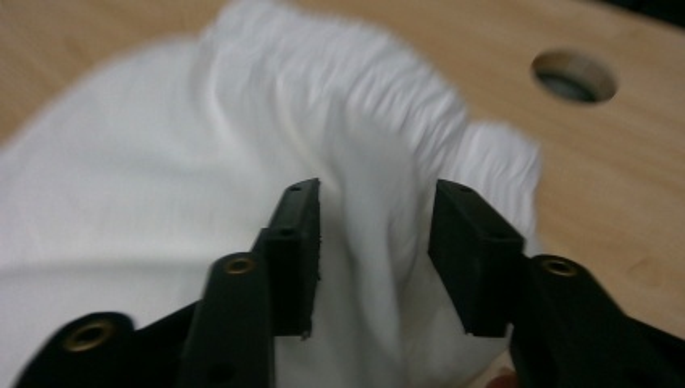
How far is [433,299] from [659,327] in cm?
9.7

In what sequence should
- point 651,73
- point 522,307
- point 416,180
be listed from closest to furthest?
point 522,307
point 416,180
point 651,73

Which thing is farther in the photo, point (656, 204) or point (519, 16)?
point (519, 16)

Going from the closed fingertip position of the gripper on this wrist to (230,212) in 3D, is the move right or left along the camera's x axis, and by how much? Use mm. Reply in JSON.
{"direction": "left", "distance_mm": 59}

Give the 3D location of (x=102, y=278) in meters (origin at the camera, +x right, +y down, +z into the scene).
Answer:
(-0.094, 0.033, 0.136)

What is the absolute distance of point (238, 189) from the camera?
0.165 metres

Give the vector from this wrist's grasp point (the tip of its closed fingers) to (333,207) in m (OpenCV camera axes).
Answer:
(-0.012, 0.000, 0.041)

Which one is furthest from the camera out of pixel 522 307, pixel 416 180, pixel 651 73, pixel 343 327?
pixel 651 73

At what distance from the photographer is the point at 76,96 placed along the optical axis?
199 mm

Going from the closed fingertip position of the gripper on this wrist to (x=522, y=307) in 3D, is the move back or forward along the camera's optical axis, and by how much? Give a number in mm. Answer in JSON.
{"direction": "back", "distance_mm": 43}

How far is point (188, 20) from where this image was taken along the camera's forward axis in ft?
0.807

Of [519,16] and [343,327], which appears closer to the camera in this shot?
[343,327]

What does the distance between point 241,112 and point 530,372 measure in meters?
0.173

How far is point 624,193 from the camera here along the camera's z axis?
0.173 meters

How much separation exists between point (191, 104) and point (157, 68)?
0.039 meters

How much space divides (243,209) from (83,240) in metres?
0.069

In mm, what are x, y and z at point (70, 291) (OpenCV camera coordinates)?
(-103, 37, 132)

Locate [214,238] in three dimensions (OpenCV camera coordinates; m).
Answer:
(-0.053, 0.019, 0.147)

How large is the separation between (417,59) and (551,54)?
3.72 inches

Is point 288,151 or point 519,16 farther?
point 519,16

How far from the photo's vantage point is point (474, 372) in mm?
107

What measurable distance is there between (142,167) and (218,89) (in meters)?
0.060

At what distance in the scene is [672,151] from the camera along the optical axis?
0.613 feet

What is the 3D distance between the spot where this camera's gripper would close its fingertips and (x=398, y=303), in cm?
3.3

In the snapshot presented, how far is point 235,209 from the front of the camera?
158mm

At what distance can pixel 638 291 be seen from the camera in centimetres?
14.7

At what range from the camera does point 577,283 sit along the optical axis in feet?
0.205
